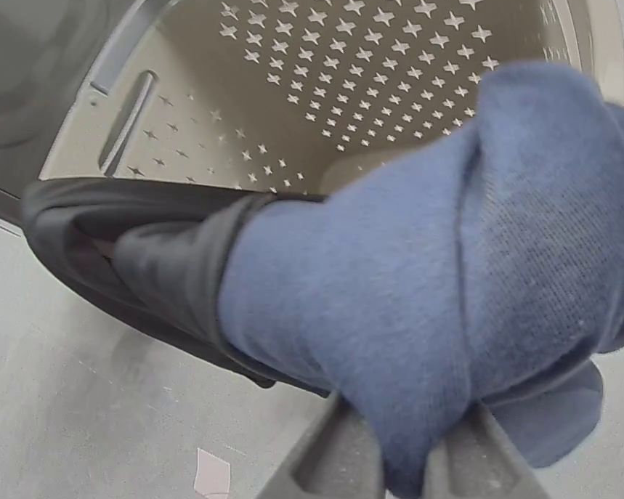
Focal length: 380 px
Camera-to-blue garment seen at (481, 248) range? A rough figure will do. 6 cm.
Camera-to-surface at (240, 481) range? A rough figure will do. 51 cm.
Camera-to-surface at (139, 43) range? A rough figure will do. 32 cm.
